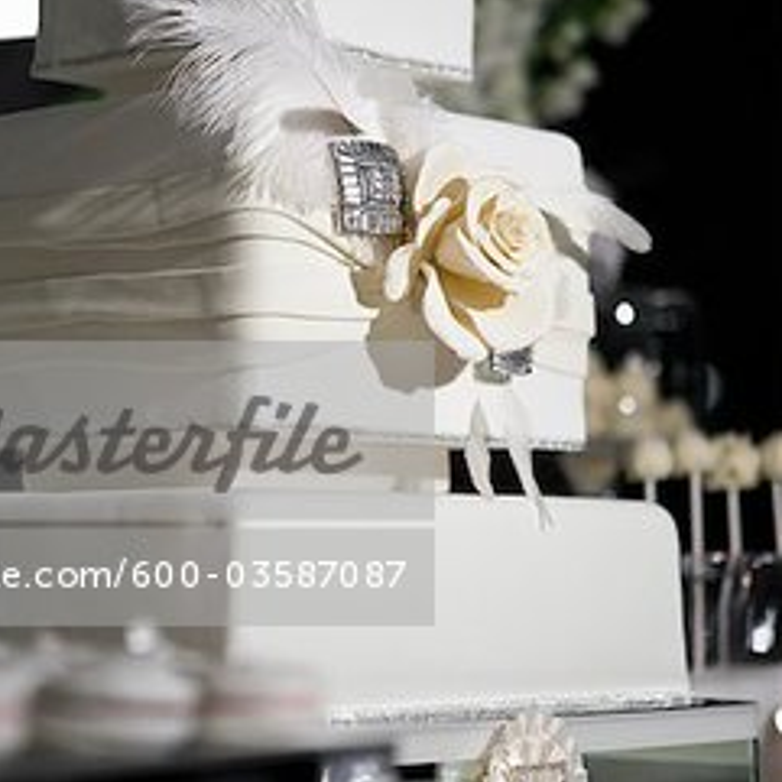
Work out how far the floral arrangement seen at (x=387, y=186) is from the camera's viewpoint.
5.3 ft
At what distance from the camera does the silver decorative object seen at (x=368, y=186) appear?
5.3 ft
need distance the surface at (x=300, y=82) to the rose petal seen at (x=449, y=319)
0.4 ft
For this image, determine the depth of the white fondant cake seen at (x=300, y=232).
5.2 ft
